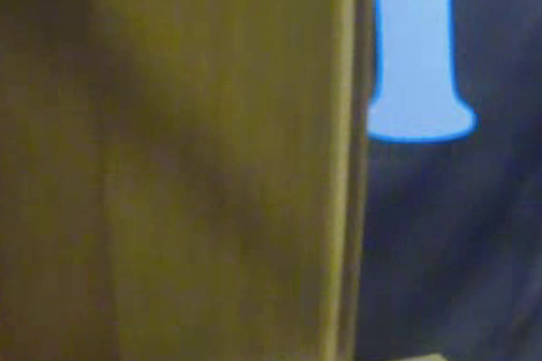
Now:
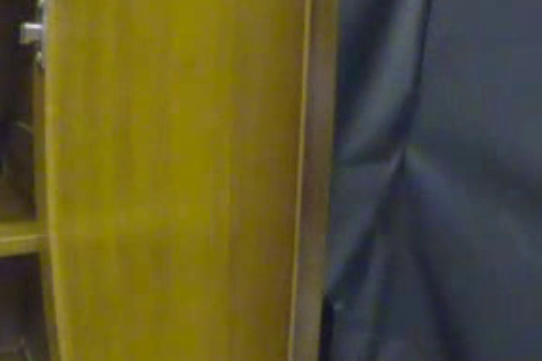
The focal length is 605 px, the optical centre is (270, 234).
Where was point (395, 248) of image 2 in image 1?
out of view
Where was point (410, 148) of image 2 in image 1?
out of view
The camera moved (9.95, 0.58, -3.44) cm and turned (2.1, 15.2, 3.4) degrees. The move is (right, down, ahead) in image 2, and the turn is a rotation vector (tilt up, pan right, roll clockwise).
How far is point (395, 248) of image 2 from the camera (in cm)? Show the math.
In image 1: out of view, so can't triangulate
Depth ≈ 114.8 cm
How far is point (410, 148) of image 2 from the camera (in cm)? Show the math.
In image 1: out of view, so can't triangulate
Depth ≈ 108.7 cm
